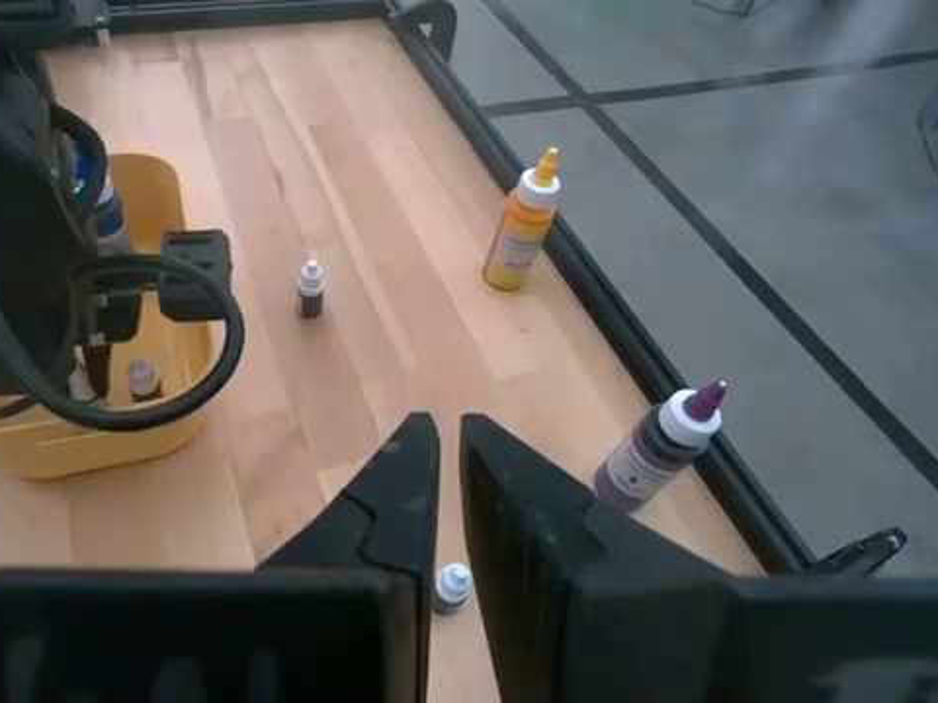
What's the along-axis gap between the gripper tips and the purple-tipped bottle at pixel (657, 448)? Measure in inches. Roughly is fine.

8 inches

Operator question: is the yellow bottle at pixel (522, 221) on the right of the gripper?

Yes

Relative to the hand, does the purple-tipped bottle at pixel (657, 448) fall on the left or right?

Right

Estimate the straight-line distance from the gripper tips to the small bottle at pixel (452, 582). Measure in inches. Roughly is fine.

10 inches

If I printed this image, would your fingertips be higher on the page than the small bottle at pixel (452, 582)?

Yes

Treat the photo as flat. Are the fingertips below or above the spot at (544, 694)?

Above

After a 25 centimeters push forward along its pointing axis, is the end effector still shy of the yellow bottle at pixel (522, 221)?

Yes

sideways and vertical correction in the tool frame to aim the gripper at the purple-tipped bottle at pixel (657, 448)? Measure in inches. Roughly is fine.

Right: 6 inches and down: 5 inches

